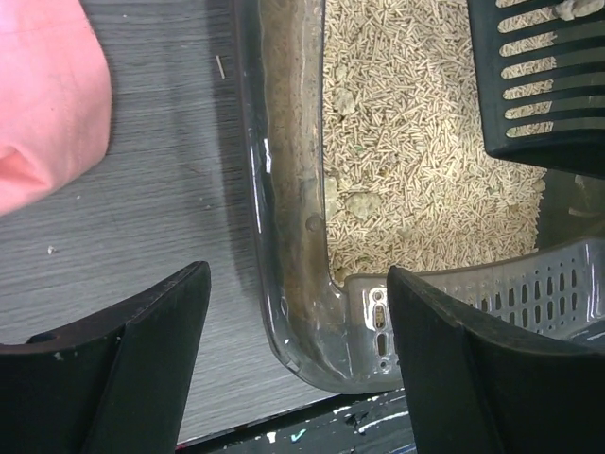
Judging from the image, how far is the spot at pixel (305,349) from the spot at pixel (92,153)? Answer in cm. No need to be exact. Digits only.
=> 15
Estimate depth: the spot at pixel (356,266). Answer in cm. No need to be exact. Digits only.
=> 25
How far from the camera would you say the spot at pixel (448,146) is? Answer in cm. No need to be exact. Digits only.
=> 25
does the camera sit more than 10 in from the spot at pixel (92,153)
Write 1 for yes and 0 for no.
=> 0
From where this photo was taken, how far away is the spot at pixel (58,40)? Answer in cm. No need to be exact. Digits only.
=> 19
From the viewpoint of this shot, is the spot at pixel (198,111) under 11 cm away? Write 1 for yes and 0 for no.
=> 0
